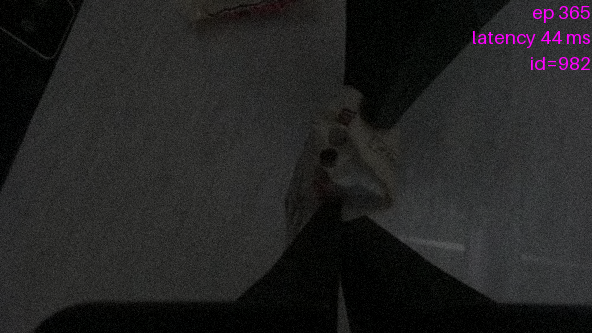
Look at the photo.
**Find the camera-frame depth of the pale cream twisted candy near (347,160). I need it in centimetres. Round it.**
9 cm

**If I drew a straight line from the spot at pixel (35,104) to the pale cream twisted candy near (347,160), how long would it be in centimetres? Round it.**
23 cm

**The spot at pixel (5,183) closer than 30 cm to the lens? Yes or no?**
yes

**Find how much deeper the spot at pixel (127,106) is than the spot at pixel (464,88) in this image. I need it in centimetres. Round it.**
3 cm

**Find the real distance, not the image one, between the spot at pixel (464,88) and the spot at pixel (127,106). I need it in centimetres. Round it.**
18 cm

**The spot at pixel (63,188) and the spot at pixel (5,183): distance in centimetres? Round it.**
4 cm

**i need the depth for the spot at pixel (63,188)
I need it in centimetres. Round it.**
21 cm

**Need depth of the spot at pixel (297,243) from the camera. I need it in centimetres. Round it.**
8 cm

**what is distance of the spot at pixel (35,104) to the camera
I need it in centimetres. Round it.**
23 cm

